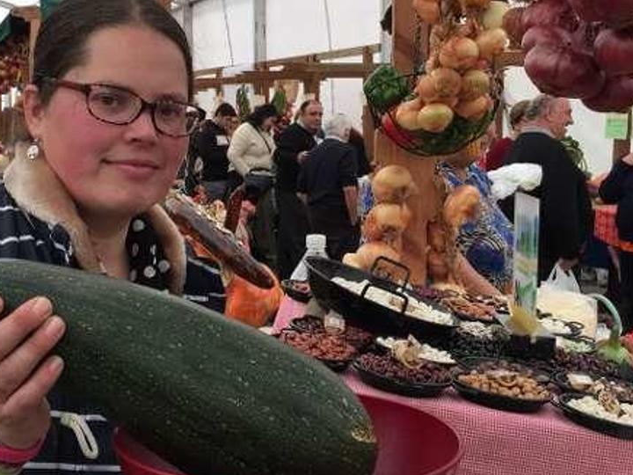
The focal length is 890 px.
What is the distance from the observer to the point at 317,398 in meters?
1.06

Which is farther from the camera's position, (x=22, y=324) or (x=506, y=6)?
(x=506, y=6)

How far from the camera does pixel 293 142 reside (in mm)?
8389

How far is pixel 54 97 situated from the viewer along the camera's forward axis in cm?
126

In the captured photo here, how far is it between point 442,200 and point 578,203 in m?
2.39

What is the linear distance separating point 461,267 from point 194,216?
147 centimetres

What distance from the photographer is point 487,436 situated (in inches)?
82.6

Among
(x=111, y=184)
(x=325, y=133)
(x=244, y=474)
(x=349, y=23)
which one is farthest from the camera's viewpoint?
(x=349, y=23)

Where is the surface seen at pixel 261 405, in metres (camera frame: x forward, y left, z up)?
(1.02, 0.06, -0.19)

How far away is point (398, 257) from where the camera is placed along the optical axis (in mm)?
3482

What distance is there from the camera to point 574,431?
2.05 metres

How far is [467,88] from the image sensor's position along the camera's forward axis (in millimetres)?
3266

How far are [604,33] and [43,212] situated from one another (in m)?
1.35

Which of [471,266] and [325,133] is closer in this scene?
[471,266]

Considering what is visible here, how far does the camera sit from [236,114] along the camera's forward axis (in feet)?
43.7

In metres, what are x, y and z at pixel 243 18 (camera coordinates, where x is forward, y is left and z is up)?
(19.96, 1.64, 4.91)

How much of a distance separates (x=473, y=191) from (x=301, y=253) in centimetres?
479

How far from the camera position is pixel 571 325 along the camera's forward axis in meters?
2.84

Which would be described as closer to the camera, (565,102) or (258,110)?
(565,102)

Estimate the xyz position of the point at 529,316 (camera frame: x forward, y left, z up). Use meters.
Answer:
(2.49, -0.57, -0.21)

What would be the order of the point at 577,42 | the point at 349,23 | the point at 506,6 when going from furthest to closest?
the point at 349,23, the point at 506,6, the point at 577,42

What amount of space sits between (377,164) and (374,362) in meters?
1.49

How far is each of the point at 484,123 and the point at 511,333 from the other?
1.08m
